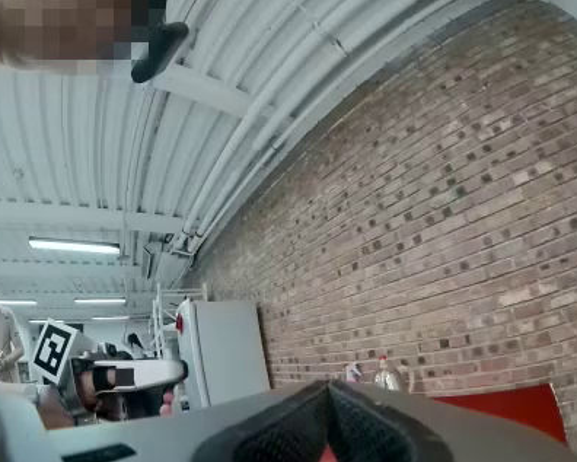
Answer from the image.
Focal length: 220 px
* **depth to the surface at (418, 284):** 82.4 cm.
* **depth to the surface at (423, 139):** 92.5 cm.
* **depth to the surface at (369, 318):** 99.0 cm.
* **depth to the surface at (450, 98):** 83.3 cm.
